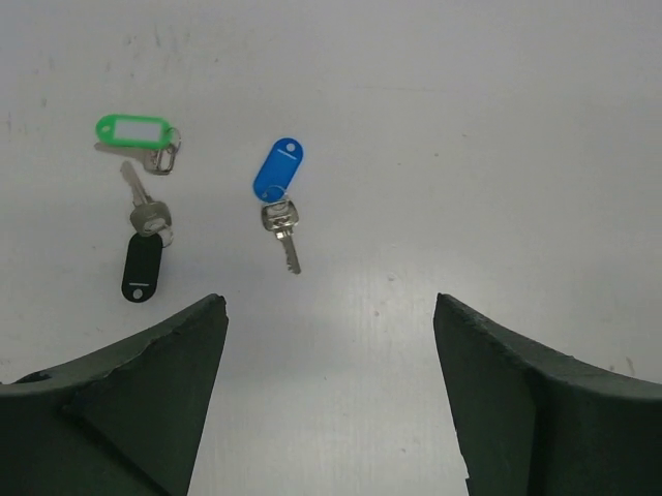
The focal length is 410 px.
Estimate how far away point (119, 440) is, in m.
0.074
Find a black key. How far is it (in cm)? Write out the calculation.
Pixel: (141, 268)
Opposite edges: (136, 301), (147, 237)
Size in pixels = √((147 - 136)² + (301 - 237)²) = 65 px
Physical size ≈ 4.2 cm
Depth = focal length · physical size / size in pixels = 410 · 4.2 / 65 = 26.5 cm
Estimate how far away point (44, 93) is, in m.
0.268
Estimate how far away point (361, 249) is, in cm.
28.8
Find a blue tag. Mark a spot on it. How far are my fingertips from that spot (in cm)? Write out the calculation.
Where the fingertips would meet: at (331, 301), depth ≈ 14.9 cm
Blue tag: at (276, 173), depth ≈ 28.1 cm
Ahead = object depth - fingertip depth = 28.1 - 14.9 = 13.2 cm
Right of the fingertips ≈ -3.8 cm
Down from the fingertips ≈ -7.3 cm
Distance = √(ahead² + right² + down²) = √(13.2² + (-3.8)² + (-7.3)²) = 15.6 cm
